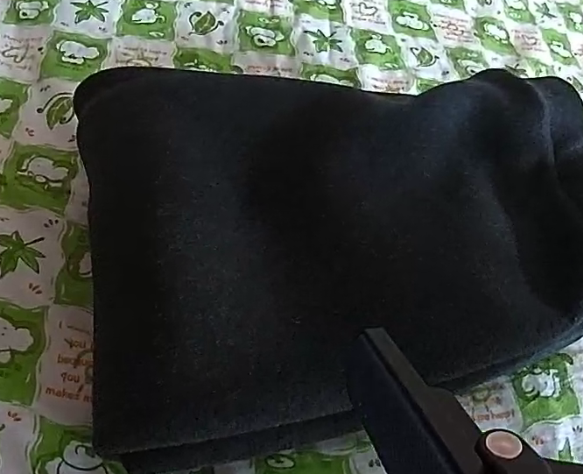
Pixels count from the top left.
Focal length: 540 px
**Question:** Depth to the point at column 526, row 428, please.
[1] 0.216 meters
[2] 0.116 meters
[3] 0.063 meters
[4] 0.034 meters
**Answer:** [1]

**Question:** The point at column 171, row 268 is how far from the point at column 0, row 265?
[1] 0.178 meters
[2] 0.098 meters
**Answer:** [2]

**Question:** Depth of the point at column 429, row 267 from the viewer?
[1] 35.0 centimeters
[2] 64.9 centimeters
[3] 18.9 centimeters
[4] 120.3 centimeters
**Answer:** [3]

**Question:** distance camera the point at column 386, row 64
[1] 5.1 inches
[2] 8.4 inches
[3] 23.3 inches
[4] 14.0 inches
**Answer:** [4]

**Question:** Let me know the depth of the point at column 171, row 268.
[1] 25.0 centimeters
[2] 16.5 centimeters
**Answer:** [2]

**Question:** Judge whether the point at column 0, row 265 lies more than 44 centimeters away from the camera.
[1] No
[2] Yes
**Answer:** [1]

